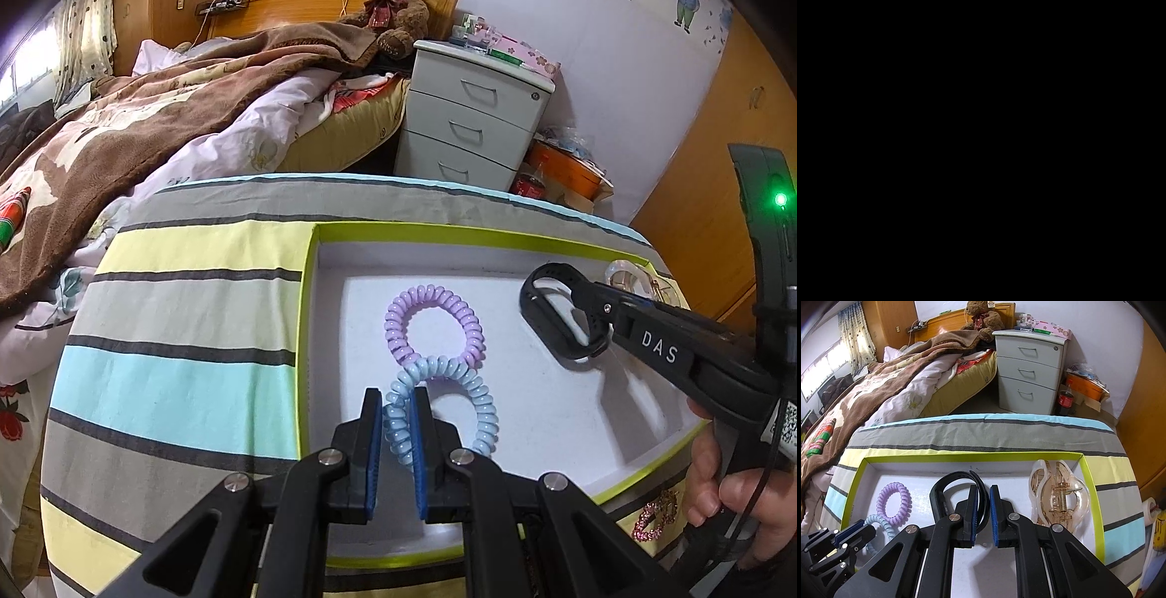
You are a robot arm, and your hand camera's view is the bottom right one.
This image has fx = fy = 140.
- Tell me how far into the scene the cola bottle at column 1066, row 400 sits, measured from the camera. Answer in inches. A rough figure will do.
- 29 in
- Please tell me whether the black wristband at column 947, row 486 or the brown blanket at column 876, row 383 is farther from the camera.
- the brown blanket
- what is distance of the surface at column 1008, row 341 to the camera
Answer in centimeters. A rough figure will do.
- 57 cm
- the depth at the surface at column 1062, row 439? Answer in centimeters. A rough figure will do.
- 17 cm
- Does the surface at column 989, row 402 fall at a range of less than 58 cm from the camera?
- nope
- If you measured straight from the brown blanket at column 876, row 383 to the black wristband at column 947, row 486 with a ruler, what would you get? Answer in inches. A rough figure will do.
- 38 in
